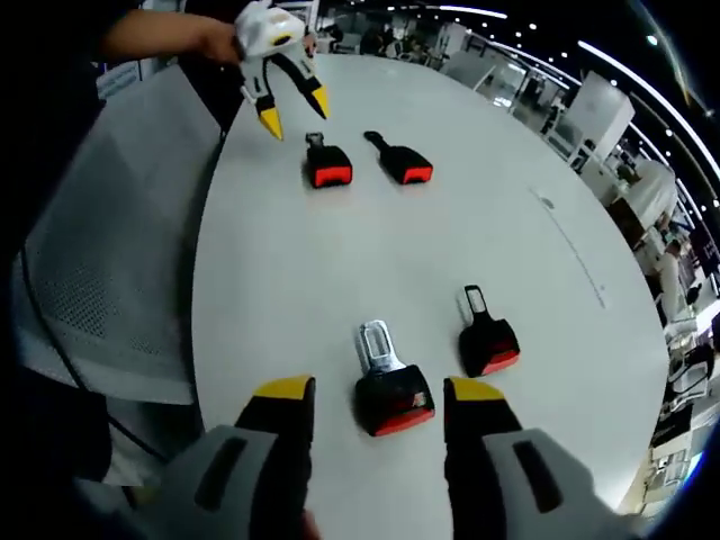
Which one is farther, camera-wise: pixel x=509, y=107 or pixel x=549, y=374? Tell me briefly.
For pixel x=509, y=107 versus pixel x=549, y=374, the deeper object is pixel x=509, y=107.
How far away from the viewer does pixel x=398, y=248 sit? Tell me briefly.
The depth of pixel x=398, y=248 is 24 centimeters.
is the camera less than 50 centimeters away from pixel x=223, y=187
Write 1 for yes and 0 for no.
1
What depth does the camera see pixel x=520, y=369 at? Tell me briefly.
In camera coordinates, pixel x=520, y=369 has a depth of 19 centimeters.
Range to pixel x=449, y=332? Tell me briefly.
Pixel x=449, y=332 is at a depth of 20 centimeters.
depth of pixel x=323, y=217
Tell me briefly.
In this image, the depth of pixel x=323, y=217 is roughly 25 centimeters.
